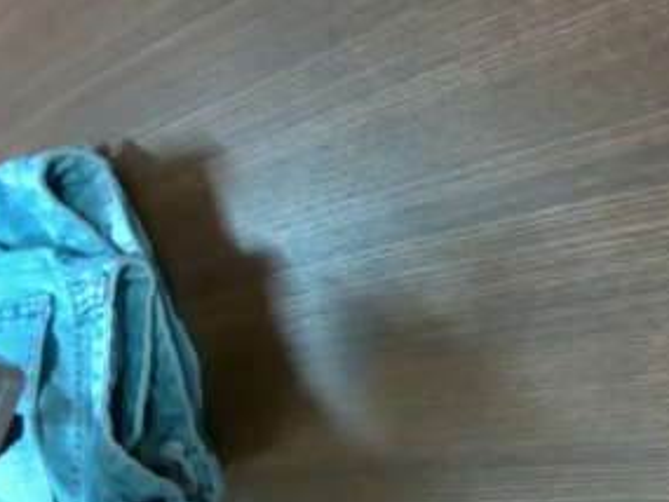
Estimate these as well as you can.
Could you tell me how far apart pixel column 170, row 324 and pixel column 273, row 388 really are?
Approx. 6.4 centimetres

Looking at this photo, is pixel column 273, row 388 or pixel column 564, row 367 farther from where the picture was taken?
Pixel column 273, row 388

Pixel column 620, row 226 is how far from the camera?
Approx. 27.2 centimetres

distance from camera to pixel column 294, row 336?
Approx. 36.8 centimetres

Is pixel column 95, row 449 in excess of 22 centimetres from the lens?
Yes

Need depth of pixel column 170, row 324 from the camera.
Approx. 39.6 centimetres

Can you tell how far pixel column 278, row 106 is from the camera?
Approx. 37.0 centimetres

